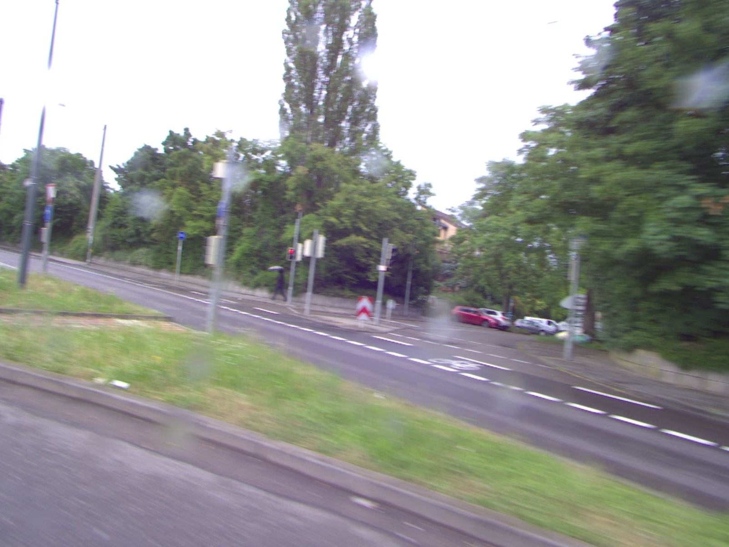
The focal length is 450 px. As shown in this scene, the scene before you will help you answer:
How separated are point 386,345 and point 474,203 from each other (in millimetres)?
15714

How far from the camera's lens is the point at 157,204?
29.7 meters

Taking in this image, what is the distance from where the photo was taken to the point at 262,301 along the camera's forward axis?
77.1 ft

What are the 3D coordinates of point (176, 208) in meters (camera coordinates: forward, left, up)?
(26.18, 10.99, 3.61)

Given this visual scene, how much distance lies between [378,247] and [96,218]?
104ft

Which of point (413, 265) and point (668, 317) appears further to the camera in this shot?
point (413, 265)

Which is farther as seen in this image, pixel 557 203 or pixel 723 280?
pixel 557 203

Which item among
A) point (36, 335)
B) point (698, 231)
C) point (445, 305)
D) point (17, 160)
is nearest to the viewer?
point (36, 335)

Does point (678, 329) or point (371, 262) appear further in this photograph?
point (371, 262)

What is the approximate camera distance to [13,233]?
57513 millimetres

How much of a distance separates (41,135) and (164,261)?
20472 mm

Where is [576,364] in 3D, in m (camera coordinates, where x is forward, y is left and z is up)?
(12.71, -5.96, -2.47)

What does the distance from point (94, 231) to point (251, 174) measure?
2520 centimetres

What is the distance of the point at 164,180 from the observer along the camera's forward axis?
32.3 metres

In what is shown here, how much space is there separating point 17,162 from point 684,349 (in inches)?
2607

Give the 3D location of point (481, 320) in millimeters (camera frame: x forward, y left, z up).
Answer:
(35383, -9170, -3541)

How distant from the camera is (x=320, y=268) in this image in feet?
82.6

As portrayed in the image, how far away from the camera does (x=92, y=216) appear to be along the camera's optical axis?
42089mm

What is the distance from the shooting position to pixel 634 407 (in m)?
8.15

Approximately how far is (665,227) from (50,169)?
57.4 m

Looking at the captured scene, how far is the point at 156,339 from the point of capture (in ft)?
19.8

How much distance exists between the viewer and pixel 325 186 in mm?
30684

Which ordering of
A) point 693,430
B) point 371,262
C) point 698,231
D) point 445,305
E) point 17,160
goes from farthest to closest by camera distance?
point 17,160 > point 445,305 > point 371,262 > point 698,231 > point 693,430
